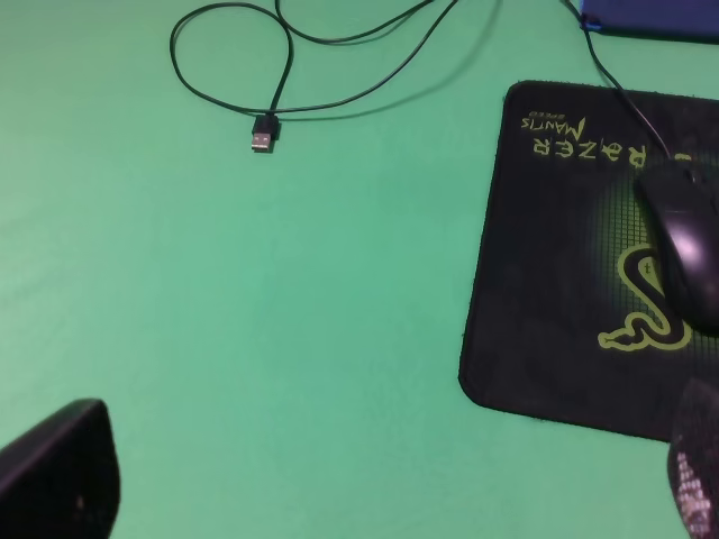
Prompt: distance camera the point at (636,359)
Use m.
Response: 0.367 m.

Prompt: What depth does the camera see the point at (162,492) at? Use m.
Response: 0.347 m.

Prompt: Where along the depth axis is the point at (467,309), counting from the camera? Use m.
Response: 0.392 m.

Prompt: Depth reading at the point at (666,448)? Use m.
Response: 0.345 m.

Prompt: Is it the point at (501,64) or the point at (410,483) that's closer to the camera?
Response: The point at (410,483).

